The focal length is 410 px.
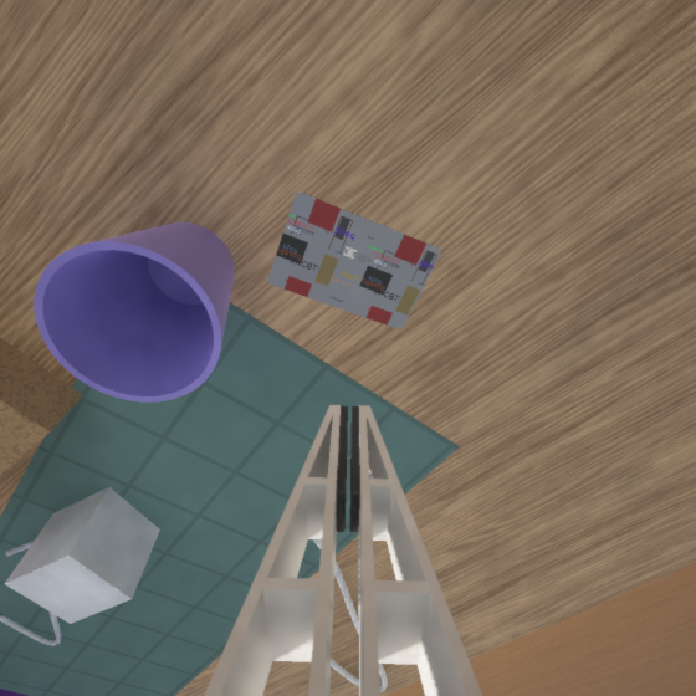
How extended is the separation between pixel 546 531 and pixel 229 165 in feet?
1.218

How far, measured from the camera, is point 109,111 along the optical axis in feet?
0.637

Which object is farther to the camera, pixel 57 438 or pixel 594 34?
pixel 57 438

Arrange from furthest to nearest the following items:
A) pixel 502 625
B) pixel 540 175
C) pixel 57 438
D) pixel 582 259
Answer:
pixel 502 625, pixel 57 438, pixel 582 259, pixel 540 175

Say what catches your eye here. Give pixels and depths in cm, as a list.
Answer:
- card (351,262): 23.4 cm
- cup (138,311): 21.2 cm
- block (86,557): 27.0 cm

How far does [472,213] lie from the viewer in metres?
0.224

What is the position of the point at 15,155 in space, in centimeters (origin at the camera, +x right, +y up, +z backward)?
(-16.2, 9.4, -20.2)

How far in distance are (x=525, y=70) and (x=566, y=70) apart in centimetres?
2.0

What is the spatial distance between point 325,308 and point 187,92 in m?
0.126

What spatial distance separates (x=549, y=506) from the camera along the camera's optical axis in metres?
0.342

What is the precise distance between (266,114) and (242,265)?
3.01 inches

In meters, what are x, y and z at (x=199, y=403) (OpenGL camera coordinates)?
(-0.099, -0.037, -0.276)

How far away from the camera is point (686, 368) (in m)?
0.280

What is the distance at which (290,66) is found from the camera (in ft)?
0.619

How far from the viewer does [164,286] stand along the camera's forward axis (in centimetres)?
23.2

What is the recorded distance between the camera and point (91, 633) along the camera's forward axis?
40.2cm

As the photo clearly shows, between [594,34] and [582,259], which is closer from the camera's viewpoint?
[594,34]

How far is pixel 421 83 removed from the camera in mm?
194
